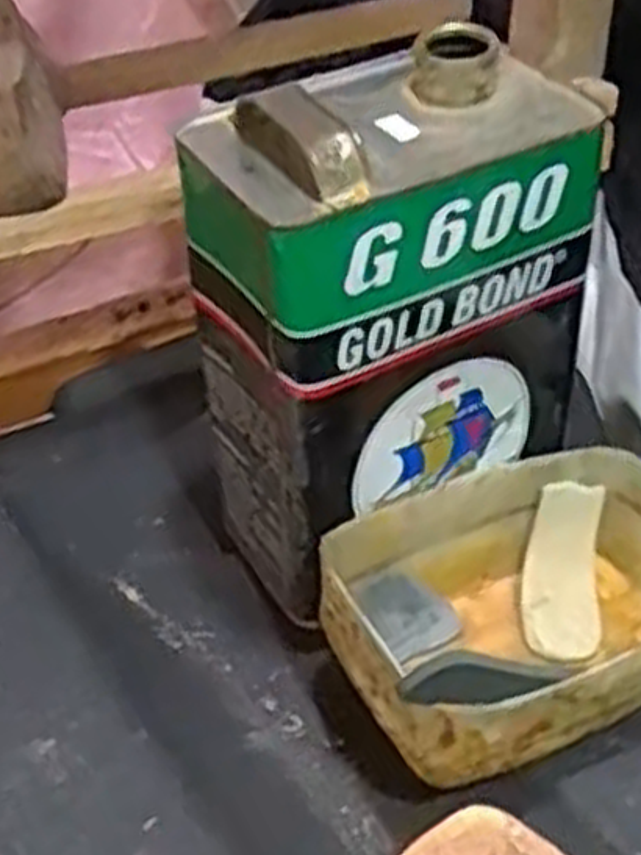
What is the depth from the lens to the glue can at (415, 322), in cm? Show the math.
Edges: (316, 74), (312, 627)
Physical size across the line of sight: about 26.4 cm
Size in the image = sqrt((316 - 312)^2 + (627 - 74)^2) = 553 px
Focal length: about 1210 px
Distance from the camera = focal length * physical size / size in the image = 1210 * 26.4 / 553 = 57.8 cm
